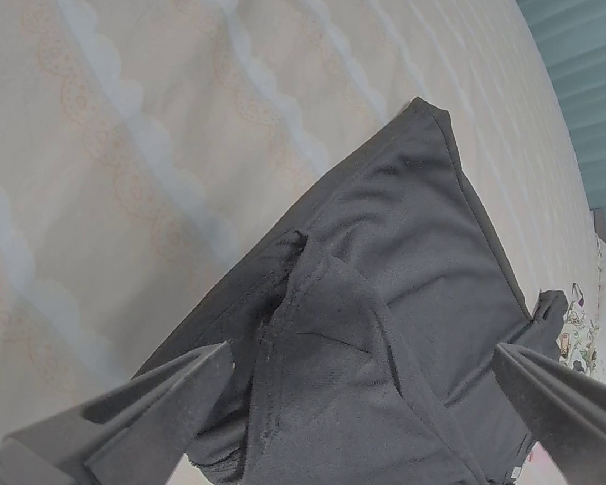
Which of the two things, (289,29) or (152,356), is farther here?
(289,29)

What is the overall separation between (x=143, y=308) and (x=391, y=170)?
0.568 feet

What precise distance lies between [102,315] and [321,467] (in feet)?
0.479

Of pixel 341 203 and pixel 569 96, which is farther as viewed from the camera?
pixel 569 96

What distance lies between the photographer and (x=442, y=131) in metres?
0.220

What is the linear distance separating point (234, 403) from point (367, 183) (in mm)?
150

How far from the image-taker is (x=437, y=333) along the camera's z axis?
0.219 metres

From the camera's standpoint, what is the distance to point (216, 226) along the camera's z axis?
0.144 metres

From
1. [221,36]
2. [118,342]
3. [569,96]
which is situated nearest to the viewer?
[118,342]

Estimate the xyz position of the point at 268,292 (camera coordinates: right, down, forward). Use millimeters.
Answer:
(-17, 25, 147)

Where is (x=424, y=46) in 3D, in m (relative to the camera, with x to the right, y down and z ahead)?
(0.126, -0.214, 0.251)

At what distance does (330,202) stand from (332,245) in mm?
26

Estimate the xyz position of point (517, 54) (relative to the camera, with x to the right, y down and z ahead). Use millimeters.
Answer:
(501, -454, 480)

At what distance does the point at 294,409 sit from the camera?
0.479ft

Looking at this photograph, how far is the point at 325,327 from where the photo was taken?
162 mm

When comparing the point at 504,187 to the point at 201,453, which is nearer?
the point at 201,453

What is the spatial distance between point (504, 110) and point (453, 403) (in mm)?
441

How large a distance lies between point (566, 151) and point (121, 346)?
1.192m

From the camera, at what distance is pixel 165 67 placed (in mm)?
128

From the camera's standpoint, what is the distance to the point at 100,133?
0.377 ft

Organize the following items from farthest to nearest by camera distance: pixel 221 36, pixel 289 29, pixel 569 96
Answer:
pixel 569 96, pixel 289 29, pixel 221 36

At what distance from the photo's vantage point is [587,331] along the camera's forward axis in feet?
1.460

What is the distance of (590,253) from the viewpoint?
2.590ft
